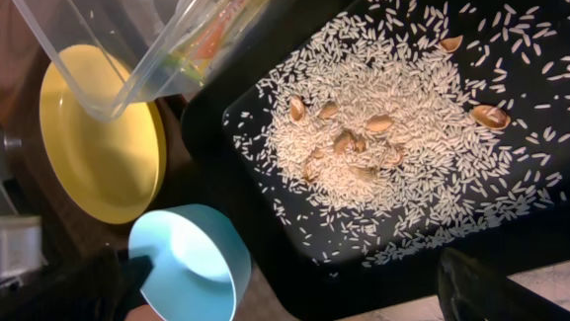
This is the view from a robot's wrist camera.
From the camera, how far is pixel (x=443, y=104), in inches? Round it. That's 8 inches.
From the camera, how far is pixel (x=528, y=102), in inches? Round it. That's 7 inches.
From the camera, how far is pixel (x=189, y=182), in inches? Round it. That's 12 inches.
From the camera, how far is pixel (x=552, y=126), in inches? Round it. That's 7 inches.
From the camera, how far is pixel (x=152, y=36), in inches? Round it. That's 11 inches.
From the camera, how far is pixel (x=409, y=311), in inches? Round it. That's 10 inches.
